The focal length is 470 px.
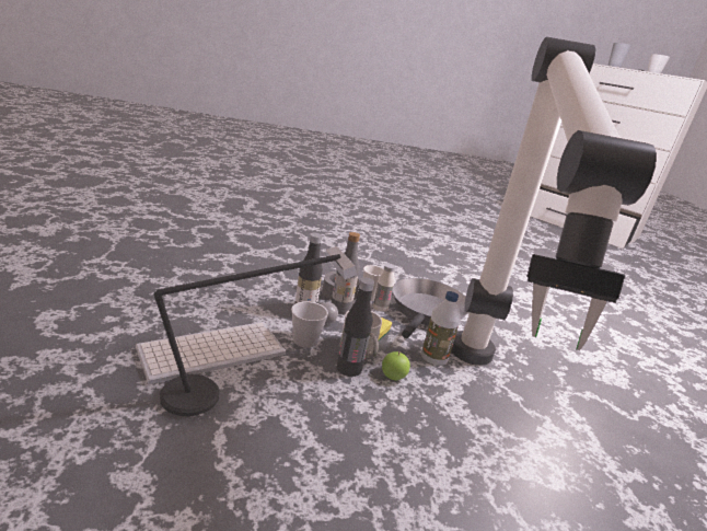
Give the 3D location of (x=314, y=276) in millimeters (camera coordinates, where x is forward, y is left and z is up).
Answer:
(1208, 101, -29)

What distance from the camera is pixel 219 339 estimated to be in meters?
1.085

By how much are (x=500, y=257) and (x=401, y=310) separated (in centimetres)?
36.8

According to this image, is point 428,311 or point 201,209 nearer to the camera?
point 428,311

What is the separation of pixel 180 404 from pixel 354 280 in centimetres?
55.7

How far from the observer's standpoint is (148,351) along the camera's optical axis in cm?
100.0

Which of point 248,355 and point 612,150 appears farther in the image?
point 248,355

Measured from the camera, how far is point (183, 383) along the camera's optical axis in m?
0.898

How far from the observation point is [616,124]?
92.82 inches

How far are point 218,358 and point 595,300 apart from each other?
0.743 meters

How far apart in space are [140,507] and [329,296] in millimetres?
766

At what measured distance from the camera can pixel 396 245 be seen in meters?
1.862

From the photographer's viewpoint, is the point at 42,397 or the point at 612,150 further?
the point at 42,397

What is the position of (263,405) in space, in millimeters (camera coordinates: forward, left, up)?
(940, 181, -280)

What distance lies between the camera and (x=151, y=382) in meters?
0.936

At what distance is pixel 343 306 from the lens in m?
1.299

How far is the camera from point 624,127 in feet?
7.677
